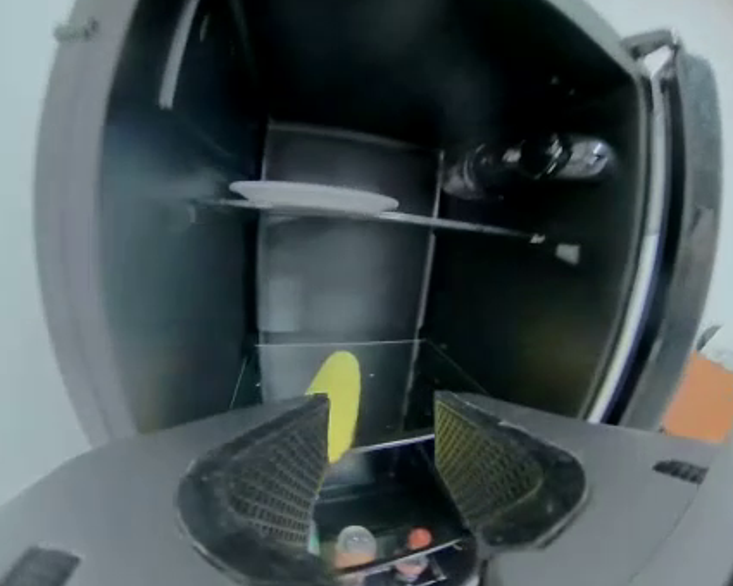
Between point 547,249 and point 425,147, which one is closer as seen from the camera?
point 547,249

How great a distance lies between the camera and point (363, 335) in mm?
435

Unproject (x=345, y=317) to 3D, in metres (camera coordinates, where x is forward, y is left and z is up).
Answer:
(0.418, 0.033, -0.040)

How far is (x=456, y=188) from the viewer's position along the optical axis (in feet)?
0.987

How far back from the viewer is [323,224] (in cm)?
36.5

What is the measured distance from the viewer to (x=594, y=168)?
151 mm

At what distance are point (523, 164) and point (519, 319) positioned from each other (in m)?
0.166

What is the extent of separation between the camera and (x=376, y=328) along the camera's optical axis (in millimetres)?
439

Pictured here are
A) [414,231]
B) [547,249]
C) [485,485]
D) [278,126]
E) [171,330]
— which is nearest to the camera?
[485,485]

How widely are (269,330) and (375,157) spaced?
30.6 cm

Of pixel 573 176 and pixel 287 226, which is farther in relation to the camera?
pixel 287 226

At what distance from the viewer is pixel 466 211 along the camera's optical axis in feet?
1.106

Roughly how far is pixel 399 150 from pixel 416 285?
220 millimetres

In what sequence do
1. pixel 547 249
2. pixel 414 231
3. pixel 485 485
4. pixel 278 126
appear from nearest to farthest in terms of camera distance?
pixel 485 485, pixel 547 249, pixel 278 126, pixel 414 231

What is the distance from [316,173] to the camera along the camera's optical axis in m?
0.337

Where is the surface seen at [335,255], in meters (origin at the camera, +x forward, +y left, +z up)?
(0.383, 0.047, 0.055)

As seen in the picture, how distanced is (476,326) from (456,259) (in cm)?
10.3

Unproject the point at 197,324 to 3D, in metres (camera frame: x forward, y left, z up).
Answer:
(0.181, 0.128, -0.026)

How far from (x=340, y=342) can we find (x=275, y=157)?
0.980 feet

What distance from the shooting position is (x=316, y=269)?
1.254 ft

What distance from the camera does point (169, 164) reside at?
0.112 m

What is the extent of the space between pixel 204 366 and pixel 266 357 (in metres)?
0.207
